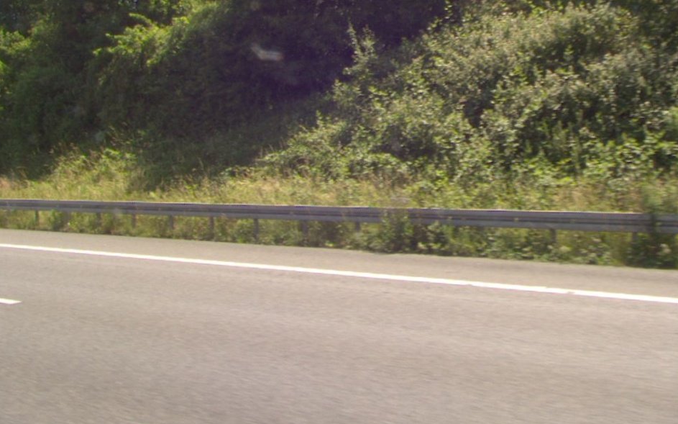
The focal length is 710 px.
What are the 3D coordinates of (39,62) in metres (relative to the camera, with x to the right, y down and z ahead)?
(-12.09, -5.78, 28.06)

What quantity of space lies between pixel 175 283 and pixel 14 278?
2.54 metres

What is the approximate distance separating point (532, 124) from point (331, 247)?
19.2 ft

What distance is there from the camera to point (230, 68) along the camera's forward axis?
2467 cm

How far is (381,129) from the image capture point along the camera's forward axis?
62.3ft

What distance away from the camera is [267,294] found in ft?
28.7

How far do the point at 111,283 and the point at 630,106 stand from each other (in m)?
12.0

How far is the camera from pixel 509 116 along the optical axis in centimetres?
1703

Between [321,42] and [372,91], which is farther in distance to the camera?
[321,42]

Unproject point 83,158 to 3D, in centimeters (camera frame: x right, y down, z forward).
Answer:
(-897, -180, 2462)

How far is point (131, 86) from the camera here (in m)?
26.3

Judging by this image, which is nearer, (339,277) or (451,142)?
(339,277)

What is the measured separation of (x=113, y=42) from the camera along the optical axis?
2780 centimetres

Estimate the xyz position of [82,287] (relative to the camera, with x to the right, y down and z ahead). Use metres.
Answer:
(-3.42, 0.95, 9.42)

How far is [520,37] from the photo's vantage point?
741 inches

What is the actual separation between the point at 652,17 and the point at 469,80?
4.79 m

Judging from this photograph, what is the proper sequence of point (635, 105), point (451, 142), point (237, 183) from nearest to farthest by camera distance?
1. point (635, 105)
2. point (451, 142)
3. point (237, 183)

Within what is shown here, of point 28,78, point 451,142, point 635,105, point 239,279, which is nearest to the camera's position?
point 239,279

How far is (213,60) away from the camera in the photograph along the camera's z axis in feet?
80.2

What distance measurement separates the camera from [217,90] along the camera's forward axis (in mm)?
24038

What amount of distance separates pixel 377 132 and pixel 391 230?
5912 millimetres

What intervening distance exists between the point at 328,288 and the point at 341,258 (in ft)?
11.1
